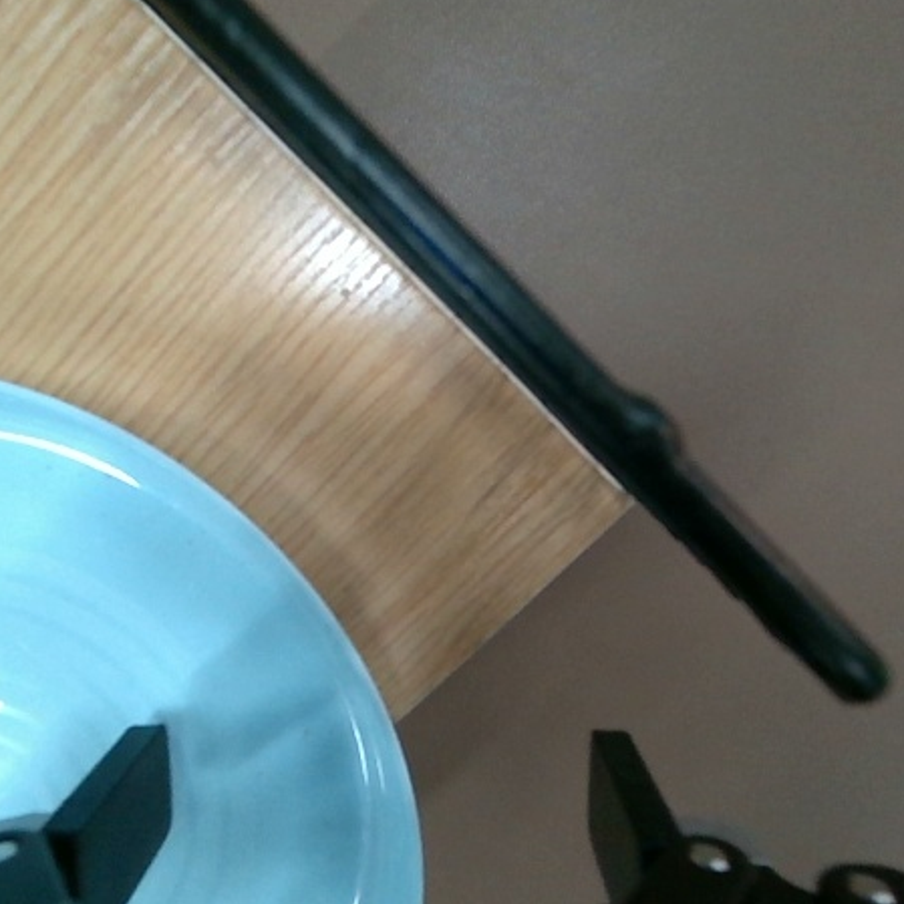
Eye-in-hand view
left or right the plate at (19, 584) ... left
